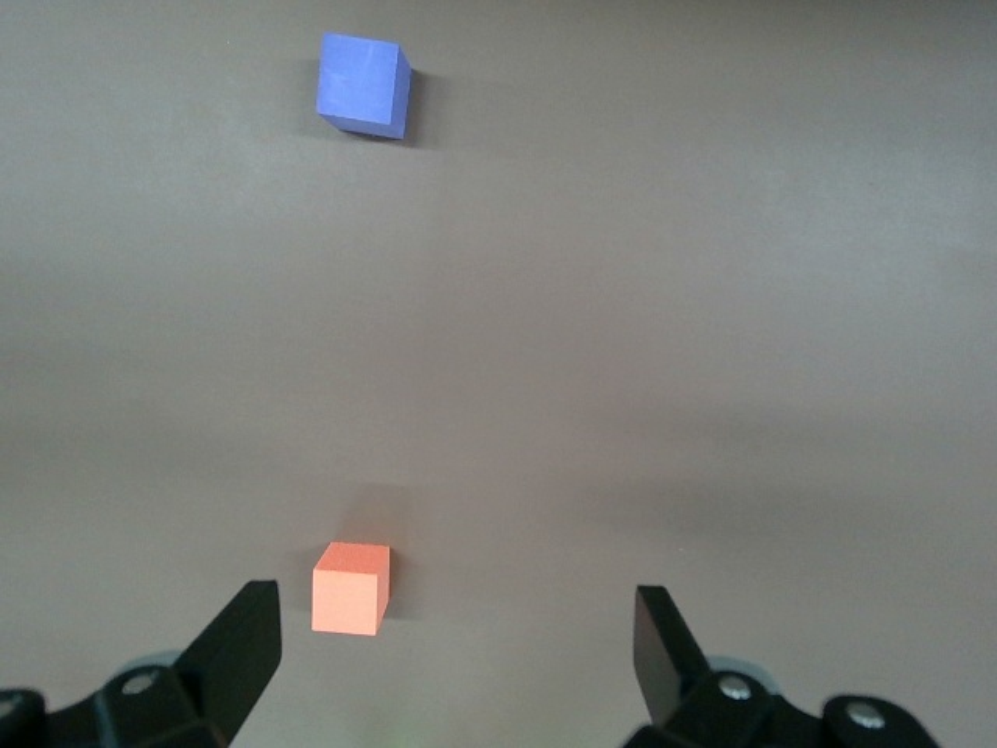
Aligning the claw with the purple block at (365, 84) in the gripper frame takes 0.09 m left and 0.25 m up.
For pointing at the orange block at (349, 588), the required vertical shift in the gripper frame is down.
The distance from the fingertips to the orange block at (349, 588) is 0.43 m.
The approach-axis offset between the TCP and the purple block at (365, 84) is 0.33 m.
